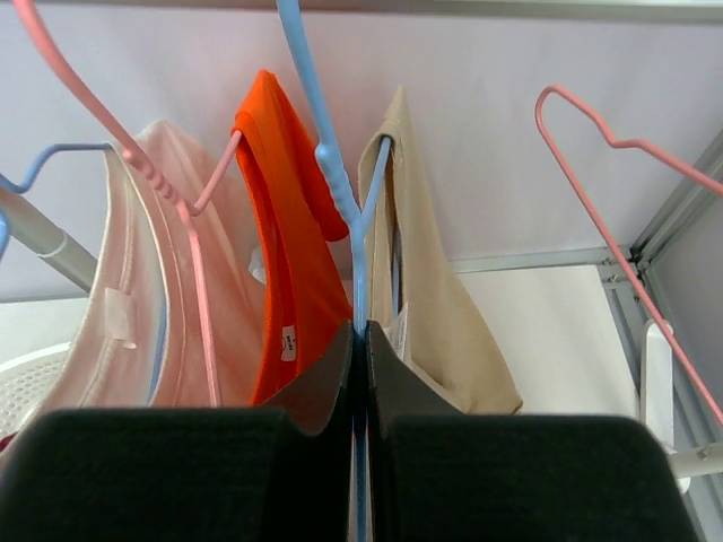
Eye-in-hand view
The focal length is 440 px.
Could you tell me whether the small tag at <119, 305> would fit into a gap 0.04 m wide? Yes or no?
yes

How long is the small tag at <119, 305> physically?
2.8 cm

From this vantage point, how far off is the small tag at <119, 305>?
24.3 cm

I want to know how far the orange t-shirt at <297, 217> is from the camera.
30.4 cm

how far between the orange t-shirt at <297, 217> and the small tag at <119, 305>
12.2 cm

